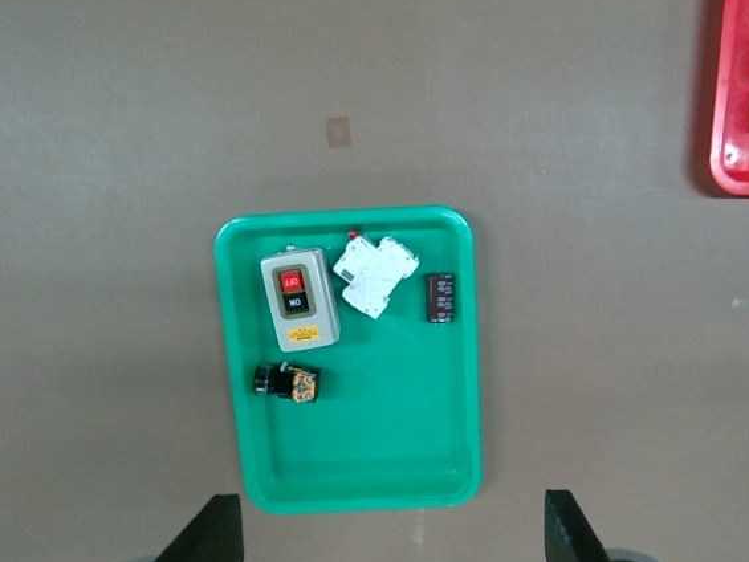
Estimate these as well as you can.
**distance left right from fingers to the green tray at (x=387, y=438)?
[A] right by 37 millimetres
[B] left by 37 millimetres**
B

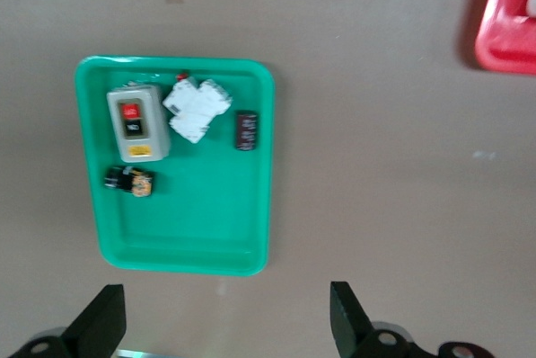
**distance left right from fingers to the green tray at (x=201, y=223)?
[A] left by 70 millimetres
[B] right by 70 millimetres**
A

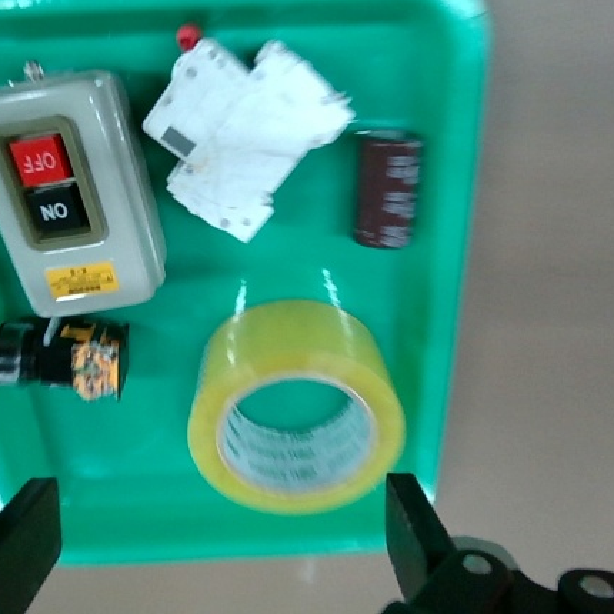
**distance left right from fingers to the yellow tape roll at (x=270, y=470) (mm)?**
right by 16 millimetres

